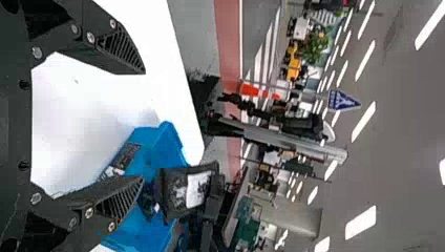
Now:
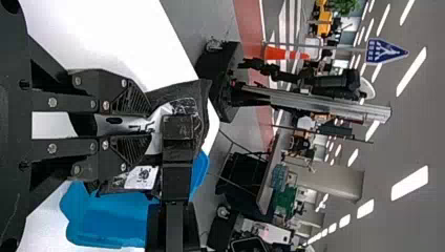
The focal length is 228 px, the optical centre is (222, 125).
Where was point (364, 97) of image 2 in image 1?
[326, 139]
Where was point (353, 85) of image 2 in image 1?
[317, 128]
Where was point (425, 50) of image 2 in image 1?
[374, 104]
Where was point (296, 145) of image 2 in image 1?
[261, 179]
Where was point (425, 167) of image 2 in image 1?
[373, 207]
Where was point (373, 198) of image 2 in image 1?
[328, 237]
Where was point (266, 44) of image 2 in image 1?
[242, 81]
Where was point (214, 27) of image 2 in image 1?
[198, 61]
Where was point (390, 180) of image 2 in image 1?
[345, 218]
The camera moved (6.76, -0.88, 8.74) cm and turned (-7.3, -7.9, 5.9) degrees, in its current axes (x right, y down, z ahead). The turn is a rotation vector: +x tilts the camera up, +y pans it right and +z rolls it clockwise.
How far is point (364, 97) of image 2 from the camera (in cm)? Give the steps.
In image 1: (326, 139)
Lens distortion: small
With the camera's turn undone = (326, 139) rotated by (7.3, 7.9, -5.9) degrees = (367, 96)
Shift in x = 367 - 364 = 3 px, too small to triangulate
Estimated depth ≈ 171.8 cm
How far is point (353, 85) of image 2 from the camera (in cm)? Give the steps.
In image 1: (317, 128)
Lens distortion: small
With the camera's turn undone = (317, 128) rotated by (7.3, 7.9, -5.9) degrees = (356, 86)
Shift in x = 356 - 353 = 3 px, too small to triangulate
Estimated depth ≈ 155.4 cm
